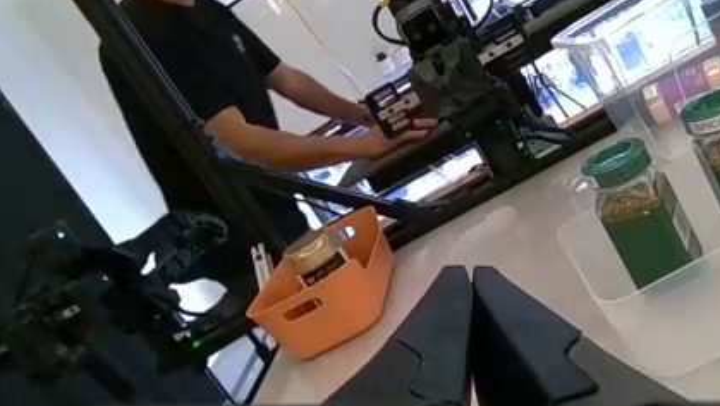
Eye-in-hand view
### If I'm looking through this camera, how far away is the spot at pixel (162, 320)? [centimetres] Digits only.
90.7

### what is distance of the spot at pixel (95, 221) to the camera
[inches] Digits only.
109.8

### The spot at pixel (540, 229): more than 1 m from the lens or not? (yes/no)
no

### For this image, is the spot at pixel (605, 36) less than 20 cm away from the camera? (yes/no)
no

